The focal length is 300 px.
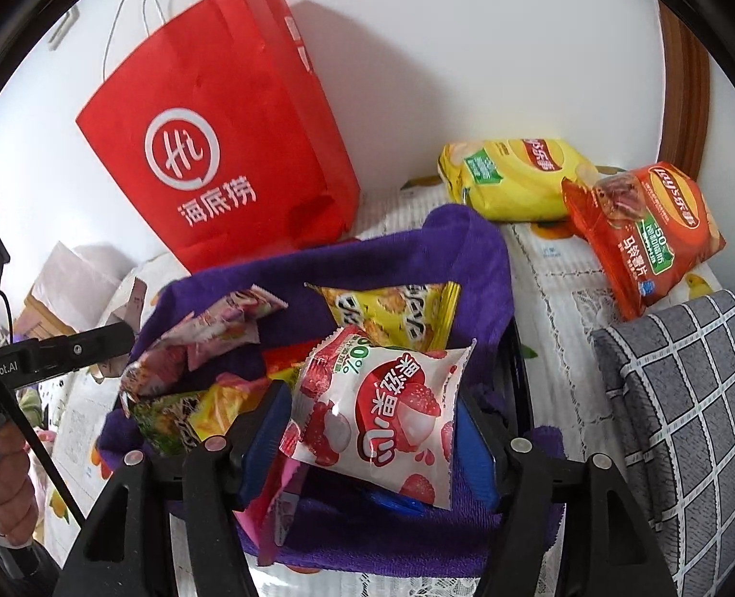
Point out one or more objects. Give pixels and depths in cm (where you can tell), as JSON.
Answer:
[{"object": "yellow chip bag", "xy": [515, 180], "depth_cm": 22.2}, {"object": "grey checked cushion", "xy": [674, 416]}, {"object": "orange chip bag", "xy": [645, 228]}, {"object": "tilted red-and-white lychee packet", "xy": [385, 416], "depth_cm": 10.1}]

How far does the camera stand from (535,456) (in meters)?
0.065

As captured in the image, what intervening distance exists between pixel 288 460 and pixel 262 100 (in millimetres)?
236

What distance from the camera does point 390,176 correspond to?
34.7 cm

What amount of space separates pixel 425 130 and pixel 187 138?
25.2 centimetres

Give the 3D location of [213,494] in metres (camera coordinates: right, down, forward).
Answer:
(-0.037, 0.046, 0.052)

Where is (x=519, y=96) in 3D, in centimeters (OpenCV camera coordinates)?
(17.4, -23.4, 24.8)

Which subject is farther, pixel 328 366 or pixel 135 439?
pixel 135 439

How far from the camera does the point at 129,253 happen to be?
460mm

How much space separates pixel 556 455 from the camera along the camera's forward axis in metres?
0.095

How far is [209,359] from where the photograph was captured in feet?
0.742

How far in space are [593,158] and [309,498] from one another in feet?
1.579

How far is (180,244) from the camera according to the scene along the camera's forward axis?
0.971 feet

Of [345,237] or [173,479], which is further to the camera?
[345,237]

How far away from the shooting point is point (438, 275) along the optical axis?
0.200 m

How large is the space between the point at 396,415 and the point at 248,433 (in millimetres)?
52

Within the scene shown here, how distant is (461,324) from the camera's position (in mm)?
170

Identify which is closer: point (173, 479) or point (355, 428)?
point (173, 479)
